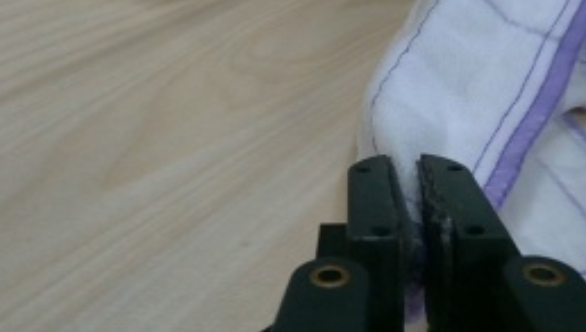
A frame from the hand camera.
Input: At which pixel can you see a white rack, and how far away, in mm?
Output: not in frame
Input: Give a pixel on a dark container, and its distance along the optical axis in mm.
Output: dark container not visible
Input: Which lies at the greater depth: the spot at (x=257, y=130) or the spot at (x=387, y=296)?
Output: spot at (x=257, y=130)
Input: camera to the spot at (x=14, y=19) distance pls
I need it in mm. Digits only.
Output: 213
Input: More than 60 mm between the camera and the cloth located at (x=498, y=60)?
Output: yes
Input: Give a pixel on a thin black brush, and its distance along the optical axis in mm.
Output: can't see any thin black brush
